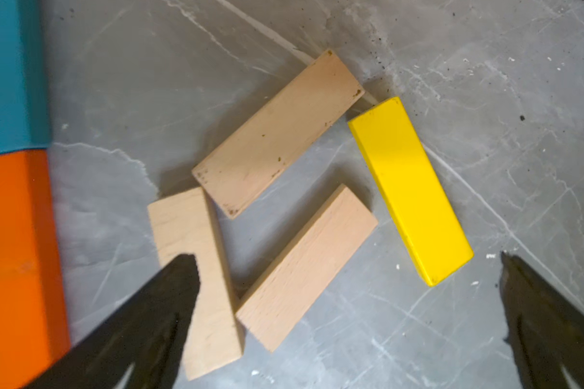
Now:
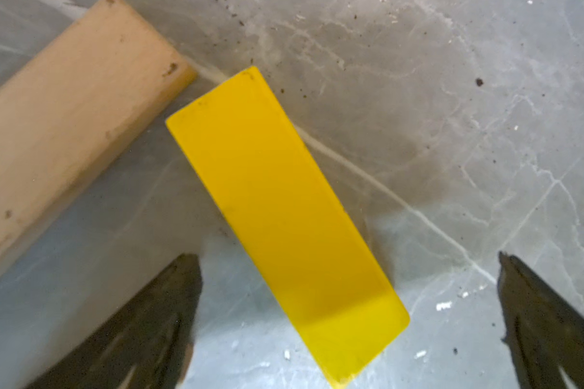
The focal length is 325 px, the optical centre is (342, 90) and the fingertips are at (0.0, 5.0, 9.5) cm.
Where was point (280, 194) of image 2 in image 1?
[408, 169]
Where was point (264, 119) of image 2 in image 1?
[402, 127]
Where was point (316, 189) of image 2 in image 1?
[426, 171]
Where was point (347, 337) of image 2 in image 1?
[439, 255]
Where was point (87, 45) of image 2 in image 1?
[318, 75]
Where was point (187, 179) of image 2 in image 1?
[349, 155]
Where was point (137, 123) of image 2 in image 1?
[336, 120]
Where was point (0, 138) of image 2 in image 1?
[276, 120]
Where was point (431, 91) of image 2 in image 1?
[491, 120]
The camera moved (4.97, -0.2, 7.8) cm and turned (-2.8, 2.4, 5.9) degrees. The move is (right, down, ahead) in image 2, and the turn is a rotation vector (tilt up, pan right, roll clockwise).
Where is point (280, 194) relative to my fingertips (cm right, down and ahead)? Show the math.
Match in image 1: (408, 169)
Lens distortion: small
Corrected for the turn = (408, 169) rotated by (2.8, -2.4, -5.9) degrees = (400, 145)
Disparity in x = 400 - 280 = 120 px
Pixels from centre = 400 - 342 = 58 px
Depth = (focal length × move right - pixels from centre × move ahead) / disparity = (325 × 4.97 - 58 × 7.8) / 120 = (1615.25 - 452.4) / 120 = 1162.85 / 120 = 9.7 cm
Right of the camera ≈ -1.9 cm
Down from the camera ≈ 2.9 cm
From the fingertips = (right, down, depth) - fingertips = (-1.9, 2.9, 9.7) - (0.0, 5.0, 9.5) = (-1.9, -2.1, 0.2) cm
Is that point where the fingertips would close? no
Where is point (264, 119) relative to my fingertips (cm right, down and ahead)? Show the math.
Match in image 1: (402, 127)
Lens distortion: small
Corrected for the turn = (402, 127) rotated by (2.8, -2.4, -5.9) degrees = (390, 105)
Disparity in x = 390 - 264 = 126 px
Pixels from centre = 390 - 342 = 48 px
Depth = (focal length × move right - pixels from centre × move ahead) / disparity = (325 × 4.97 - 48 × 7.8) / 126 = (1615.25 - 374.4) / 126 = 1240.85 / 126 = 9.8 cm
Right of the camera = (x - centre x) × depth / focal length = (264 - 342) × 9.8 / 325 = -2.4 cm
Down from the camera = (y - centre y) × depth / focal length = (119 - 90) × 9.8 / 325 = 0.9 cm
From the fingertips = (right, down, depth) - fingertips = (-2.4, 0.9, 9.8) - (0.0, 5.0, 9.5) = (-2.4, -4.1, 0.3) cm
Is that point where the fingertips would close? no
